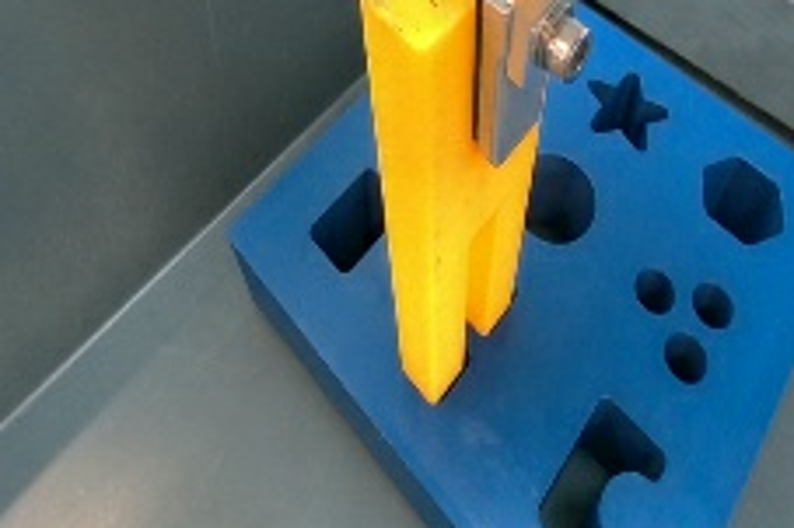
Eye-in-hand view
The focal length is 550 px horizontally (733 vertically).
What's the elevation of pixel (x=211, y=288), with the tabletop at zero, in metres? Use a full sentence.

Pixel (x=211, y=288) is 0.000 metres above the tabletop.

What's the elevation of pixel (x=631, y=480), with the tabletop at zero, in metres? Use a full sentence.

Measured up from the tabletop, pixel (x=631, y=480) is at 0.049 metres.

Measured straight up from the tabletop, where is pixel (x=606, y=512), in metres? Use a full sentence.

Pixel (x=606, y=512) is 0.049 metres above the tabletop.

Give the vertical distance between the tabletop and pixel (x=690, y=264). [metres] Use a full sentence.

Relative to the tabletop, the height of pixel (x=690, y=264) is 0.049 metres.

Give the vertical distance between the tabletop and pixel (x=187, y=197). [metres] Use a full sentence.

Measured up from the tabletop, pixel (x=187, y=197) is at 0.018 metres.

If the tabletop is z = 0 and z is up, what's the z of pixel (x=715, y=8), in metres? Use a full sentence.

Relative to the tabletop, the height of pixel (x=715, y=8) is 0.030 metres.

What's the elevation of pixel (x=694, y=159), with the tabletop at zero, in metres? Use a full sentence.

Relative to the tabletop, the height of pixel (x=694, y=159) is 0.049 metres.

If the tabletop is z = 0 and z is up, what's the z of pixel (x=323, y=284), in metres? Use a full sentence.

Pixel (x=323, y=284) is 0.049 metres above the tabletop.

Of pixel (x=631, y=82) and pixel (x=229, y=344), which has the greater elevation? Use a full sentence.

Of pixel (x=631, y=82) and pixel (x=229, y=344), pixel (x=631, y=82) is higher.

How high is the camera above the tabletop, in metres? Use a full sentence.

The camera is 0.271 metres above the tabletop.

